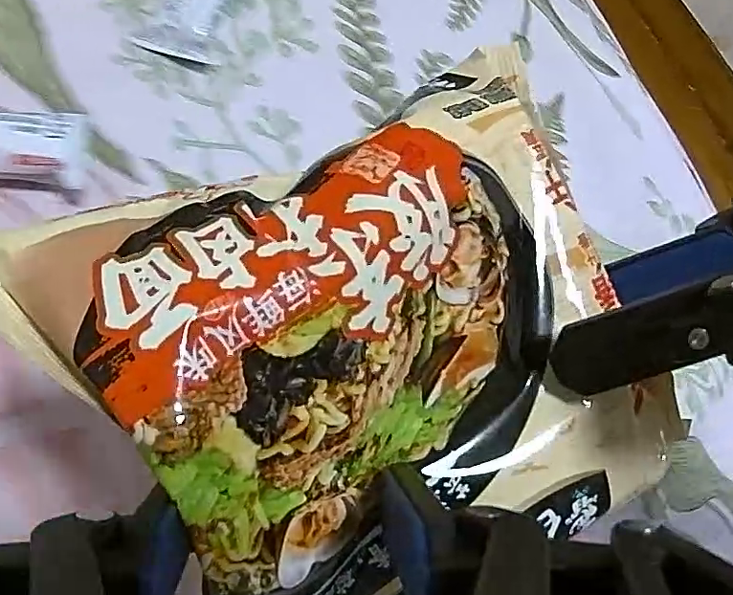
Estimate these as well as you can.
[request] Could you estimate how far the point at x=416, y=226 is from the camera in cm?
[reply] approximately 16 cm
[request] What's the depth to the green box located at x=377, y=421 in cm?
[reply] no green box in this image
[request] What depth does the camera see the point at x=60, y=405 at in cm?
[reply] approximately 28 cm
